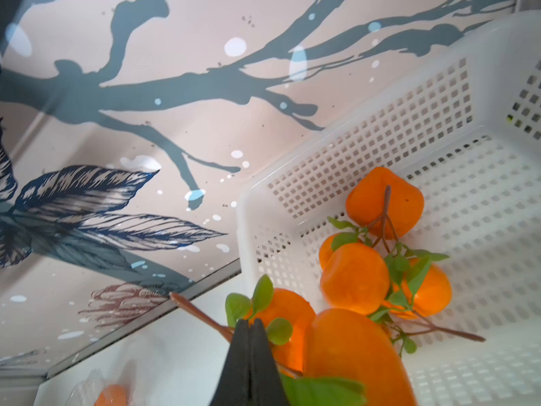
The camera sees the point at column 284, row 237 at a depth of 35 cm.
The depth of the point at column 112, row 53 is 18 cm.
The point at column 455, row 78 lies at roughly 27 cm from the camera.
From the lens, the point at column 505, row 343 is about 22 cm away.
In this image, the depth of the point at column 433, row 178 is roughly 30 cm.
